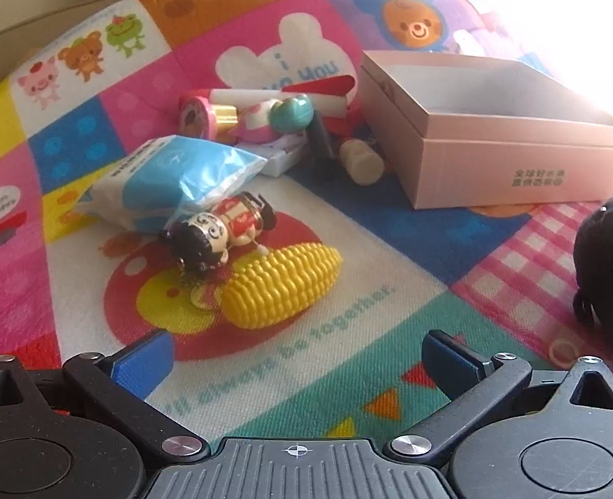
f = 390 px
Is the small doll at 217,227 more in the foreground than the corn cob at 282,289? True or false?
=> false
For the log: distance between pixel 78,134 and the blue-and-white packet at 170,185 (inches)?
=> about 9 inches
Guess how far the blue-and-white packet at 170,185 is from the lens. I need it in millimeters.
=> about 214 millimeters
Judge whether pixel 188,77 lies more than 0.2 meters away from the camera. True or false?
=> true
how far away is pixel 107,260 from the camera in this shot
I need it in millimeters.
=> about 230 millimeters
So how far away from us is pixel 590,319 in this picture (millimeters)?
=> about 171 millimeters
